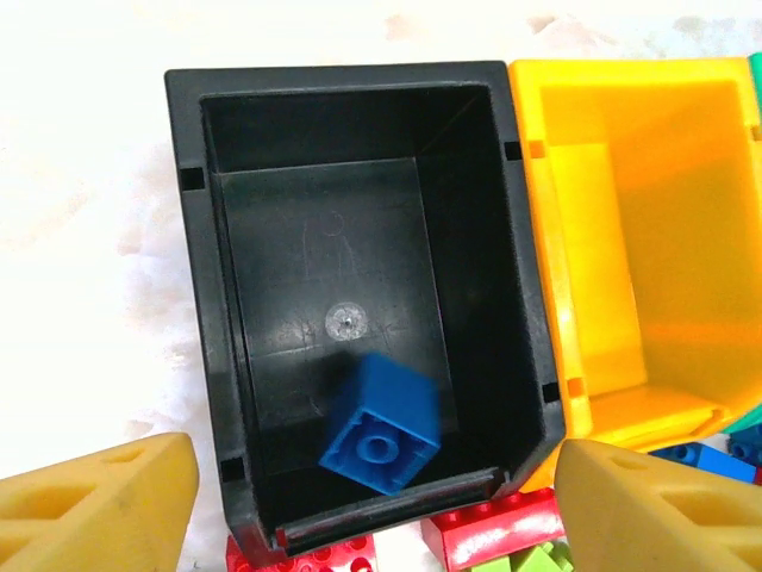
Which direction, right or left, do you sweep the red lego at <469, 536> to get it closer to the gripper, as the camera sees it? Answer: left
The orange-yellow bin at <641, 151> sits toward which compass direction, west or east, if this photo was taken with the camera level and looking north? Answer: east
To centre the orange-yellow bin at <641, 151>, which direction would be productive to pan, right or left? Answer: right
